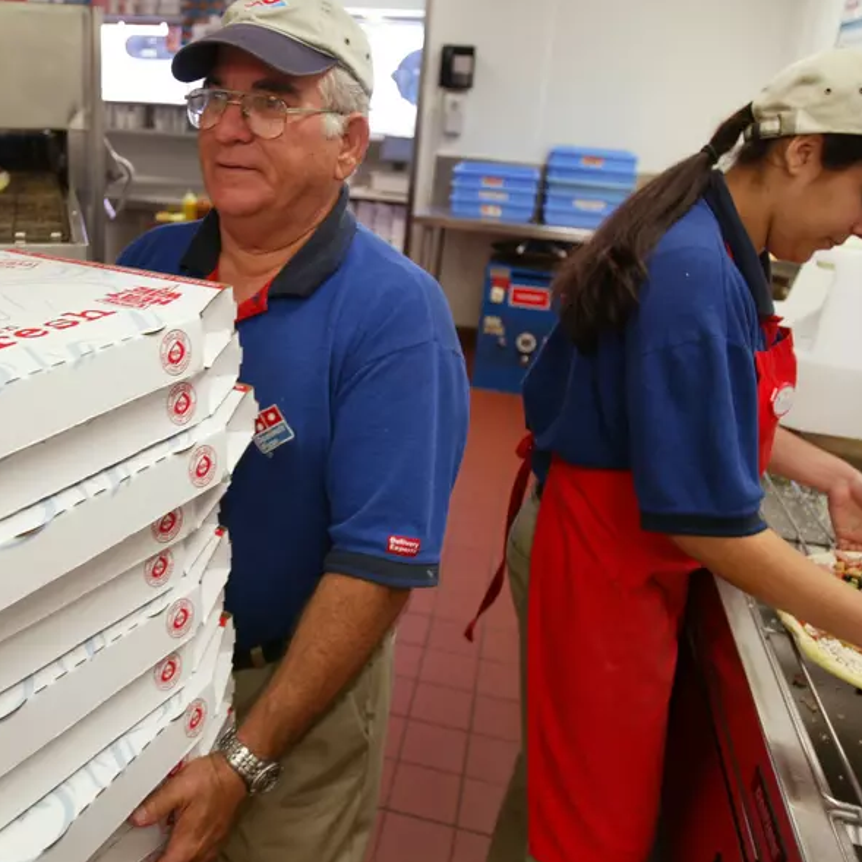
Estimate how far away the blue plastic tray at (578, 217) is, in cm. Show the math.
Endpoints: (542, 209), (611, 213)
Real size ≈ 38.2 cm
Apparent size = √((611 − 542)² + (213 − 209)²) = 69 px
Focal length ≈ 860 px
Depth = focal length × real size / apparent size = 860 × 38.2 / 69 = 476.1 cm
